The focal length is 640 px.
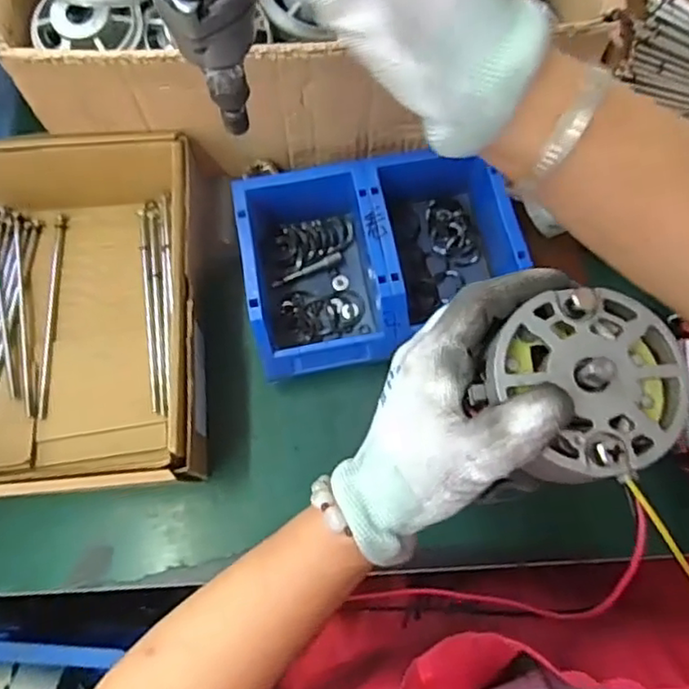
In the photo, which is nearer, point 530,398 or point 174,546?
point 530,398

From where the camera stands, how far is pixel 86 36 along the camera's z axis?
1.444 feet

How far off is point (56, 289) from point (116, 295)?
0.163 feet

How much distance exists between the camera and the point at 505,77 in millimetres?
201

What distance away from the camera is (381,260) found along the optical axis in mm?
481

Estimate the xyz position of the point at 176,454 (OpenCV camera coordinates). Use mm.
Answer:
(-111, 70, 422)

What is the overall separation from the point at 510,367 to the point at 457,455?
0.050 meters

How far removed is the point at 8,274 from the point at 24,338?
60 mm

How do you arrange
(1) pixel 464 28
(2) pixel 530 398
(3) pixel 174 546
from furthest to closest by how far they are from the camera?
(3) pixel 174 546 → (2) pixel 530 398 → (1) pixel 464 28

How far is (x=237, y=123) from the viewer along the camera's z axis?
33.8cm

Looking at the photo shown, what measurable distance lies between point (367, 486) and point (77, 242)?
37.9cm

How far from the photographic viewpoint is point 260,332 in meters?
0.472

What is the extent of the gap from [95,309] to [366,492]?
0.335 metres

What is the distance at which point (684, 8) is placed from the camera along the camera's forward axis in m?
0.617

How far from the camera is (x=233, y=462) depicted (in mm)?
513

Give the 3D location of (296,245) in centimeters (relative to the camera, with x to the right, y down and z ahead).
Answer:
(-4.3, -9.0, 55.7)

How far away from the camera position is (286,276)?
1.806ft

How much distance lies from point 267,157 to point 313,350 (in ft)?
0.547

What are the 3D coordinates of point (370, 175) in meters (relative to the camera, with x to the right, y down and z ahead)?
(0.019, -0.137, 0.501)

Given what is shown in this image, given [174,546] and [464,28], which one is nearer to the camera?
[464,28]

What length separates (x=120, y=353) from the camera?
0.534 meters

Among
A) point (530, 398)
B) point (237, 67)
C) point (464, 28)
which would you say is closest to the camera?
point (464, 28)
